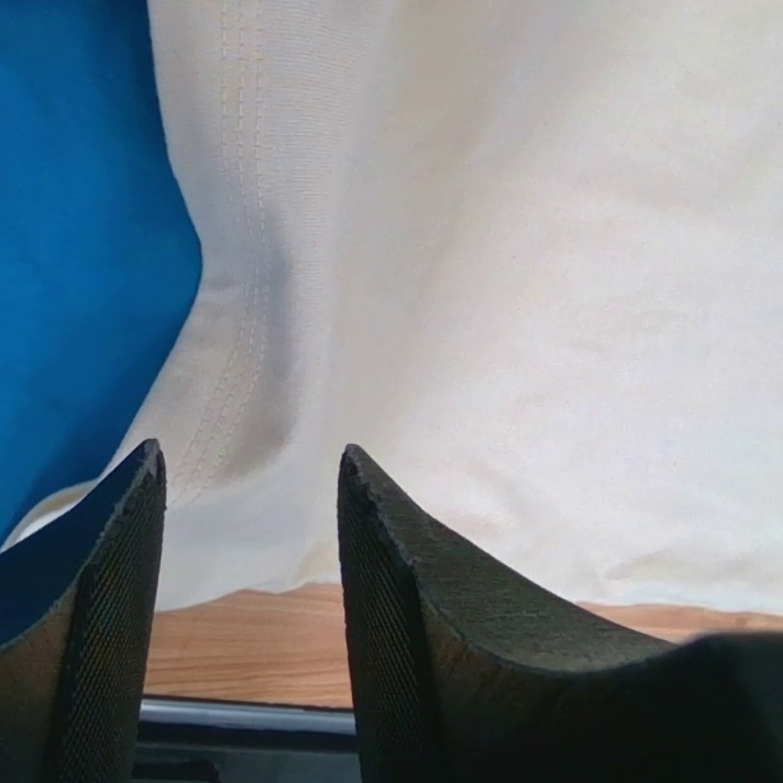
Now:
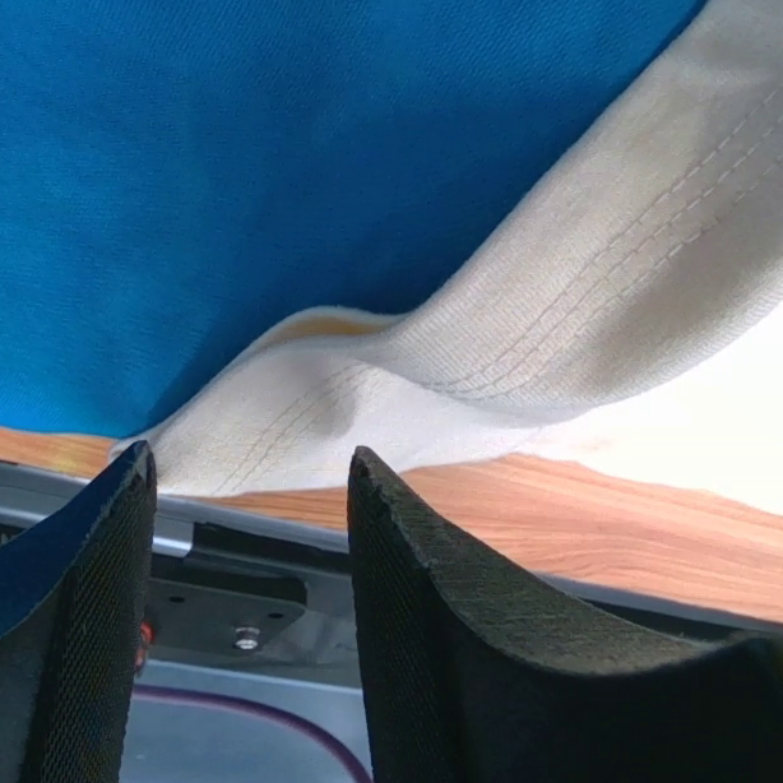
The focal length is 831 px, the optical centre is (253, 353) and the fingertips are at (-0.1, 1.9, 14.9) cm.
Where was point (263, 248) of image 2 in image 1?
[24, 439]
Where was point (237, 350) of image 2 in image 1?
[27, 511]
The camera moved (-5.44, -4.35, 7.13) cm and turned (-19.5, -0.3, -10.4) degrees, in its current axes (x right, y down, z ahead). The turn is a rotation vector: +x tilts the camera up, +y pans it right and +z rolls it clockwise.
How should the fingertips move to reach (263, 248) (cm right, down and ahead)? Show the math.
Match in image 1: (24, 439)
Lens distortion: small
Without the rotation = (24, 439) rotated by (19.5, 0.3, 10.4) degrees = (36, 109)
Disparity in x = 36 - 263 = -227 px
Pixels from centre = 36 - 253 = -217 px
Depth = (focal length · move right - pixels from centre · move ahead) / disparity = (831 · (-5.44) - (-217) · 7.13) / (-227) = (-4520.64 - (-1547.21)) / (-227) = -2973.43 / (-227) = 13.1 cm
Right of the camera = (x - centre x) · depth / focal length = (263 - 253) · 13.1 / 831 = 0.2 cm
Down from the camera = (y - centre y) · depth / focal length = (248 - 353) · 13.1 / 831 = -1.7 cm
Offset = (right, down, depth) - fingertips = (0.2, -1.7, 13.1) - (-0.1, 1.9, 14.9) = (0.3, -3.6, -1.8) cm
Between the fingers? no
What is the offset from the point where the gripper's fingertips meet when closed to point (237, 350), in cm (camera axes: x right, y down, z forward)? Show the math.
Match in image 1: (27, 511)
Lens distortion: small
Without the rotation = (27, 511) rotated by (19.5, 0.3, 10.4) degrees = (32, 184)
Disparity in x = 32 - 237 = -205 px
Pixels from centre = 32 - 253 = -221 px
Depth = (focal length · move right - pixels from centre · move ahead) / disparity = (831 · (-5.44) - (-221) · 7.13) / (-205) = (-4520.64 - (-1575.73)) / (-205) = -2944.91 / (-205) = 14.4 cm
Right of the camera = (x - centre x) · depth / focal length = (237 - 253) · 14.4 / 831 = -0.3 cm
Down from the camera = (y - centre y) · depth / focal length = (350 - 353) · 14.4 / 831 = -0.1 cm
Offset = (right, down, depth) - fingertips = (-0.3, -0.1, 14.4) - (-0.1, 1.9, 14.9) = (-0.2, -2.0, -0.5) cm
Between the fingers? maybe
